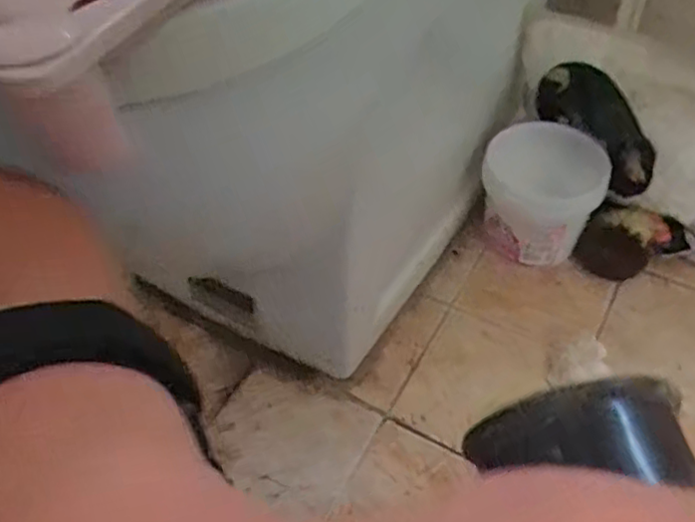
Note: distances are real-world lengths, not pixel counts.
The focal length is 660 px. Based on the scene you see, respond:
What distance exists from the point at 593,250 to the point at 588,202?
6.4 centimetres

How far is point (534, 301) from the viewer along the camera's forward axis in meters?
0.730

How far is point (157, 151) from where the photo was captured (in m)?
0.411

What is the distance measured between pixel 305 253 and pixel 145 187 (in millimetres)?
212

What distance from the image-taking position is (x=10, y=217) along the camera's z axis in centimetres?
26.8

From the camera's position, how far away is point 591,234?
717 mm

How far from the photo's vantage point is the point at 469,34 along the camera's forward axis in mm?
643

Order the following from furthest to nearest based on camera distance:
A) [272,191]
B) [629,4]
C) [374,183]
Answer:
[629,4] > [374,183] > [272,191]

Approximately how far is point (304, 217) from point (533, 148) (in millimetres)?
275

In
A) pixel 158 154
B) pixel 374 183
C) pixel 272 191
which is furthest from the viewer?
pixel 374 183

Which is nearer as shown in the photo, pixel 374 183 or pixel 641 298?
pixel 374 183

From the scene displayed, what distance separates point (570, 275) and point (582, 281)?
15 mm

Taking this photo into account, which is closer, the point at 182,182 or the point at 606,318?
the point at 182,182

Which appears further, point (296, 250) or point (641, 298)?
point (641, 298)

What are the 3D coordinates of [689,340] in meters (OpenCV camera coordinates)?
(0.347, 0.080, 0.672)

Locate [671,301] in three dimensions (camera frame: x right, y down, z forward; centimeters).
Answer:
(34.5, 4.3, 70.5)

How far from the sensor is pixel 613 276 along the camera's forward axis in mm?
721

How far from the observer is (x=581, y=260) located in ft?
2.378

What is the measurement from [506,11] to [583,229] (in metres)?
0.241

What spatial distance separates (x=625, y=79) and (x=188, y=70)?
17.82 inches

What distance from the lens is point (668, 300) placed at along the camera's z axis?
705 mm

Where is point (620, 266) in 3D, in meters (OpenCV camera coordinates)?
(0.296, 0.006, 0.716)

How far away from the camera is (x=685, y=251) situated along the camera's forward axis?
0.711 meters
